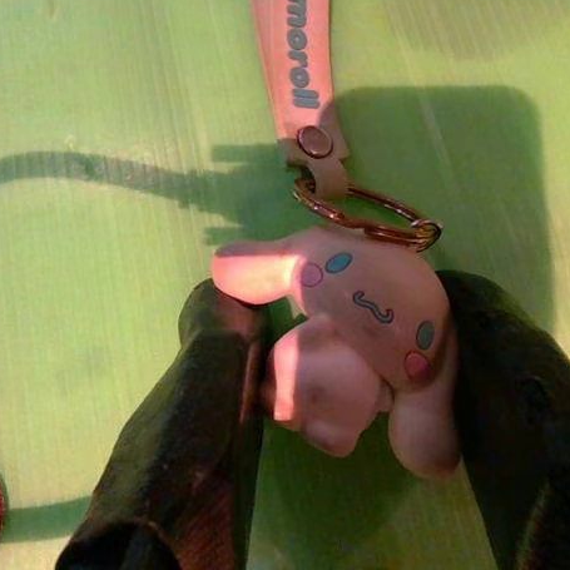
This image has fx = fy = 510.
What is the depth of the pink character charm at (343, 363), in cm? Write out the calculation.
True size: about 3.7 cm
Endpoints: (318, 227), (358, 439)
Size in pixels = sqrt((358 - 318)^2 + (439 - 227)^2) = 216 px
Distance from the camera = focal length * true size / size in pixels = 510 * 3.7 / 216 = 8.7 cm
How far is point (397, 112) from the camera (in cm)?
11.3
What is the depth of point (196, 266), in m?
0.108
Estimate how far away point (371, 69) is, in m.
0.115
